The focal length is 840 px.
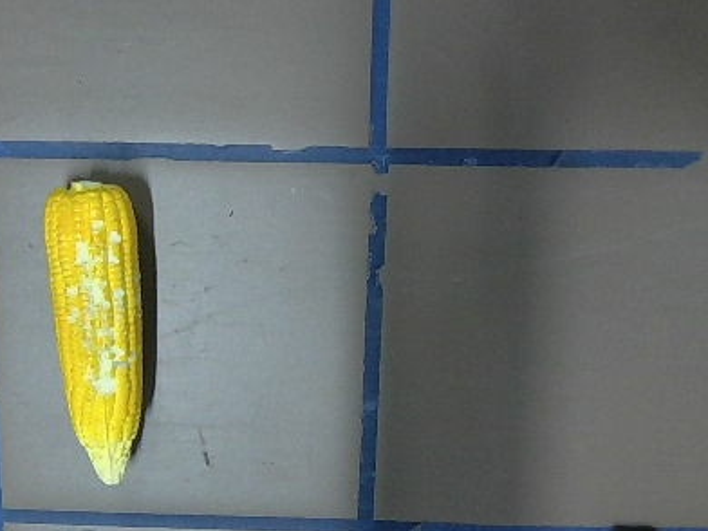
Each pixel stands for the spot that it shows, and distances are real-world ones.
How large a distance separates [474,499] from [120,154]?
1.006 ft

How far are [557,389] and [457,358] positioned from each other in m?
0.06

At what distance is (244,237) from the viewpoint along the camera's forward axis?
49.4 cm

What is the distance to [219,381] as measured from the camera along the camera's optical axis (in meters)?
0.51

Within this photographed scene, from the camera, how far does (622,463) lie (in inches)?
21.28

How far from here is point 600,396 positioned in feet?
1.74

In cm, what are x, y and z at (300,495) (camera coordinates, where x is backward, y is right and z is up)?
(-53.5, -3.4, -14.6)

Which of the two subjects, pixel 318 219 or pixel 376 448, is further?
pixel 376 448

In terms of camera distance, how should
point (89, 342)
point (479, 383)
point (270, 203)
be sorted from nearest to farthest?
point (89, 342) → point (270, 203) → point (479, 383)

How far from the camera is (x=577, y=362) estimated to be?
523mm

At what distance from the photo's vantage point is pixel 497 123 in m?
0.49

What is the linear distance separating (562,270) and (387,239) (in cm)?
10.5

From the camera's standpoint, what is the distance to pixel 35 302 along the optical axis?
1.629 feet

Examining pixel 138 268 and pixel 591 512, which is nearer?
pixel 138 268

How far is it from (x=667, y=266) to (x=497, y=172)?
0.382 ft

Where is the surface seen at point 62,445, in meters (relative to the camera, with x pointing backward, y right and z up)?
(-0.519, -0.184, -0.114)

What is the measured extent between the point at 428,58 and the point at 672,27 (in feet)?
0.44

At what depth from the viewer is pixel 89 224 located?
1.446 feet

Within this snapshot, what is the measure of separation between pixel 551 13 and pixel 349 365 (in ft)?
0.77

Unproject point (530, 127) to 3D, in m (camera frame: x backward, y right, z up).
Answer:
(-0.488, 0.100, 0.079)

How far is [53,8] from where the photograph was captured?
457mm

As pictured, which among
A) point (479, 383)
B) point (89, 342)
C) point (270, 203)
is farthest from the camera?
point (479, 383)

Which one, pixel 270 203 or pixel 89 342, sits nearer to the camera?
pixel 89 342
